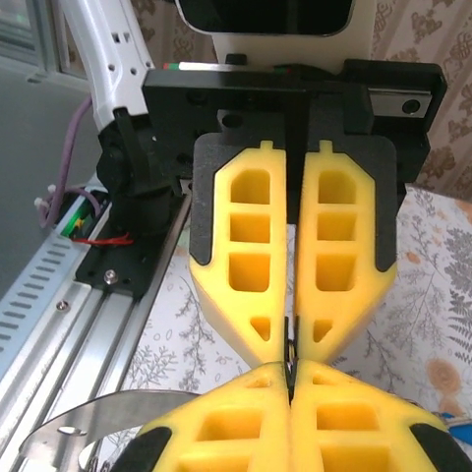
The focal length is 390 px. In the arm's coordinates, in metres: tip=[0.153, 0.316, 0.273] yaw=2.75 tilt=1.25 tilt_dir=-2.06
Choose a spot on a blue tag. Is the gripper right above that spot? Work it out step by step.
Blue tag: at (468, 433)
Spot straight below the gripper: below the image
Offset right in the image ≈ 0.261 m
Offset up in the image ≈ 0.089 m
Image right, in the arm's axes = (cos(yaw), sin(yaw)) = (cos(2.75), sin(2.75)) = (-0.924, 0.382)
Image up, in the arm's axes = (-sin(yaw), cos(yaw)) = (-0.382, -0.924)
Move = offset right * image right + offset up * image up = 0.261 * (-0.924, 0.382) + 0.089 * (-0.382, -0.924) = (-0.275, 0.017) m
Target = tip + move = (0.153, 0.316) + (-0.275, 0.017) = (-0.122, 0.333) m
Distance to move = sqrt((-0.275)^2 + 0.017^2) = 0.276 m
Lined up (within 0.02 m)? 0.276 >= 0.02, so no
